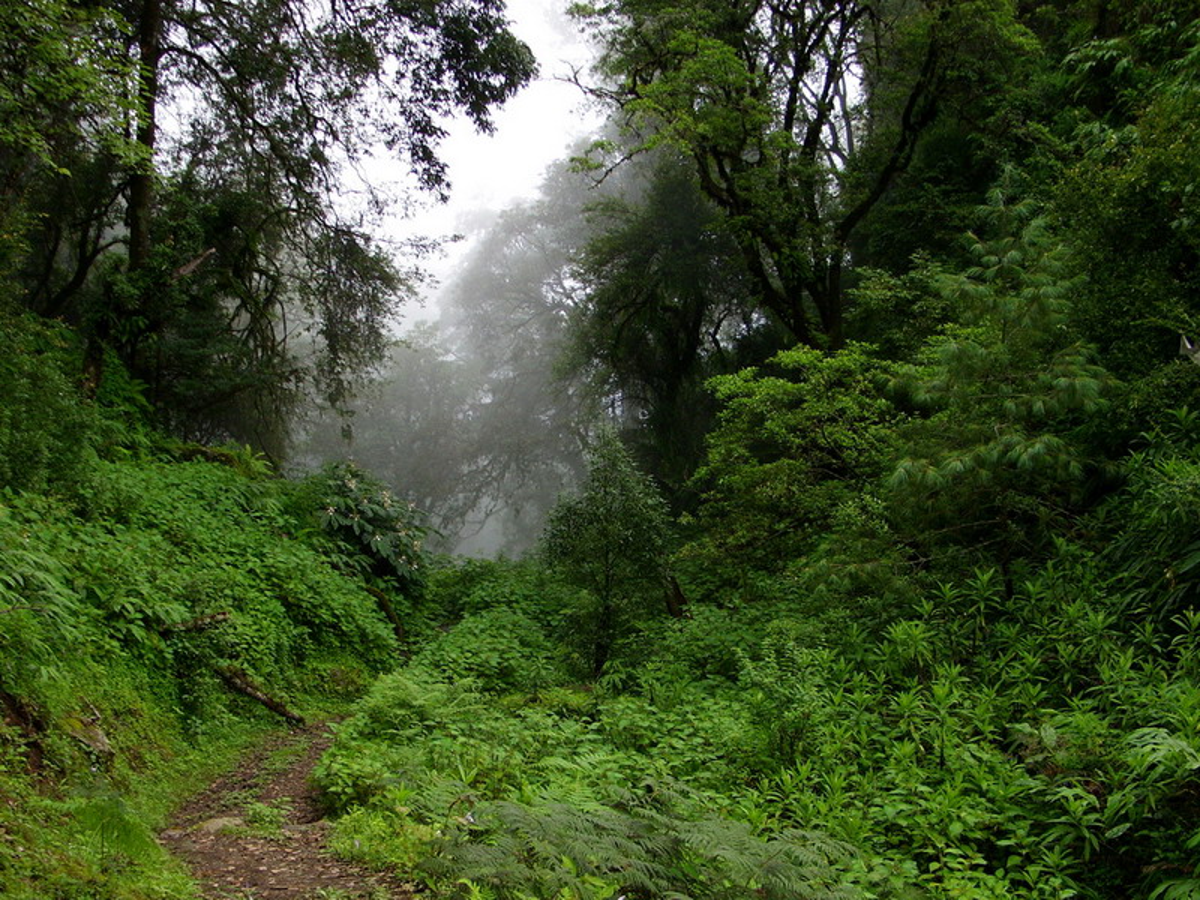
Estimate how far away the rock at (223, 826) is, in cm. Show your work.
Opposite edges: (196, 828), (244, 822)
Real size ≈ 28.4 cm
Size in pixels = √((244 − 196)² + (828 − 822)²) = 48 px
Focal length ≈ 750 px
Distance from the camera = focal length × real size / size in pixels = 750 × 28.4 / 48 = 443.8 cm
